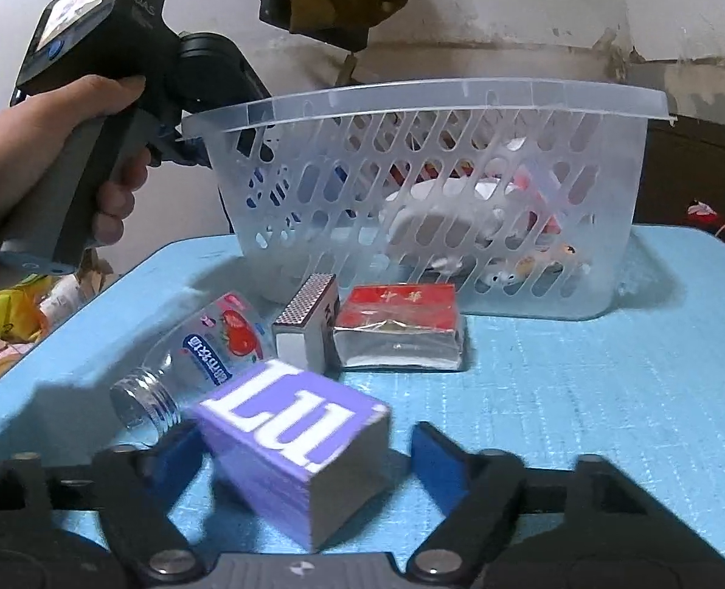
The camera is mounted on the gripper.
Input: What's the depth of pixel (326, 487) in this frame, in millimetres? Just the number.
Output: 105
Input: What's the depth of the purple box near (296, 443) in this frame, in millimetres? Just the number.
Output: 108
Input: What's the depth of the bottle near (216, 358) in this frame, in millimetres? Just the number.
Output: 190
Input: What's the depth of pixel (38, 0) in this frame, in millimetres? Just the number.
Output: 650
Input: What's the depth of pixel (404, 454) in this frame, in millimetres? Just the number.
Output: 161
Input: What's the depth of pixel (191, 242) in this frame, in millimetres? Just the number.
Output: 450
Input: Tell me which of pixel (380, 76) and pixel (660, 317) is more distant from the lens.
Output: pixel (380, 76)
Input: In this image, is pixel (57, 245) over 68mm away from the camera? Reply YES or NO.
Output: YES
